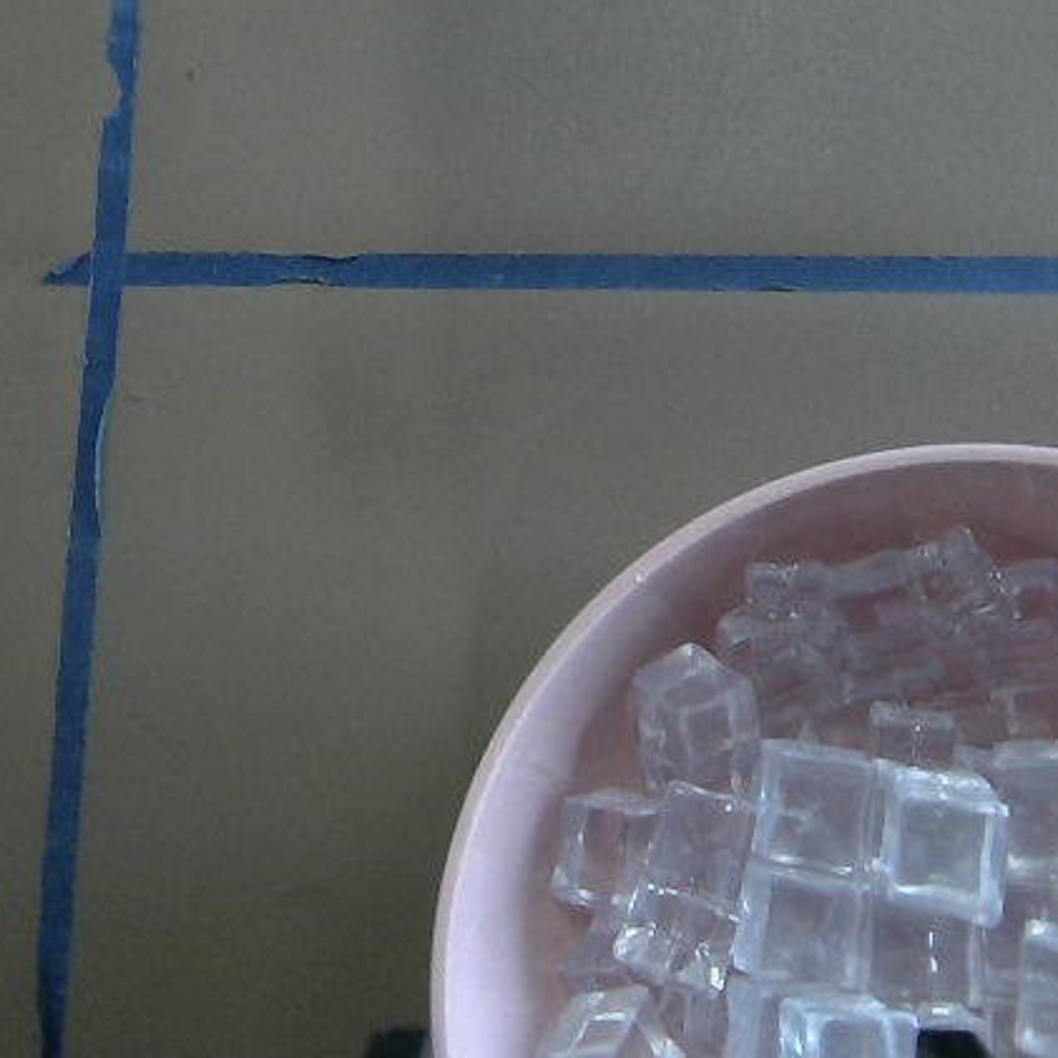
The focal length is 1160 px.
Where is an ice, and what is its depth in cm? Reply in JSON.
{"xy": [694, 704], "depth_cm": 26.8}
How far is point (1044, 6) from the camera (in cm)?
32.0
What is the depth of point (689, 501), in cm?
31.6
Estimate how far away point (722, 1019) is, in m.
0.245
